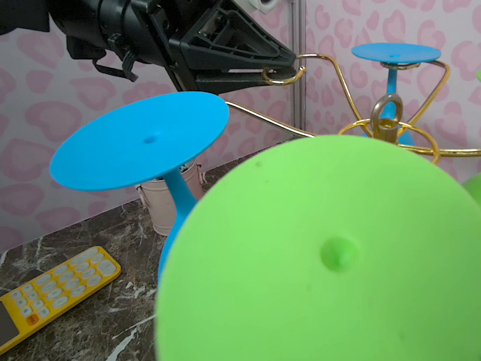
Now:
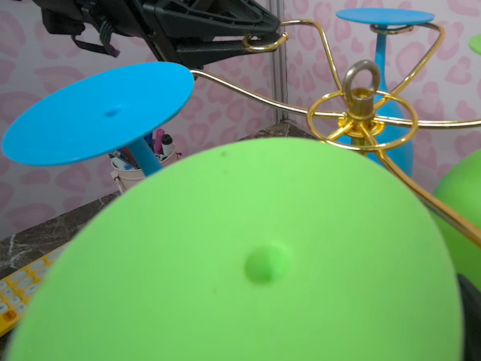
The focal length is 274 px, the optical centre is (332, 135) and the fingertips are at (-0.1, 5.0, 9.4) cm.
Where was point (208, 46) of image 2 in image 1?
[226, 77]
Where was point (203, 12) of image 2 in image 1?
[224, 47]
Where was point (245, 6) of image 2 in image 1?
[263, 40]
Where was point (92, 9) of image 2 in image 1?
[117, 40]
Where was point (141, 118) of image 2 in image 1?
[181, 143]
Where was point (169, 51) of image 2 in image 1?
[188, 80]
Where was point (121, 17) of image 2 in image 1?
[143, 47]
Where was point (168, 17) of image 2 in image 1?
[192, 51]
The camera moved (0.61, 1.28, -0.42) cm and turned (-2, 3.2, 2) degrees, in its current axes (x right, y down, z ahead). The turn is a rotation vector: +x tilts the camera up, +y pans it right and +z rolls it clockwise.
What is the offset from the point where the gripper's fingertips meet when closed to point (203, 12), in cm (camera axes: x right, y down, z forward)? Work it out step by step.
Same point in image 1: (224, 47)
Lens distortion: small, but non-square pixels can throw off triangulation
Depth ~ 19.8 cm
Right of the camera ~ -9.4 cm
Down from the camera ~ -8.3 cm
Offset = (right, down, depth) - fingertips = (-9.4, -8.3, 19.8) - (-0.1, 5.0, 9.4) = (-9.3, -13.3, 10.4) cm
Is that point where the fingertips would close? no
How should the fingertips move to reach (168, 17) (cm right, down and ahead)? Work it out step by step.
Same point in image 1: (192, 51)
Lens distortion: small, but non-square pixels can throw off triangulation
Depth ~ 18.9 cm
Right of the camera ~ -11.4 cm
Down from the camera ~ -7.7 cm
Offset = (right, down, depth) - fingertips = (-11.4, -7.7, 18.9) - (-0.1, 5.0, 9.4) = (-11.3, -12.7, 9.5) cm
Is that point where the fingertips would close? no
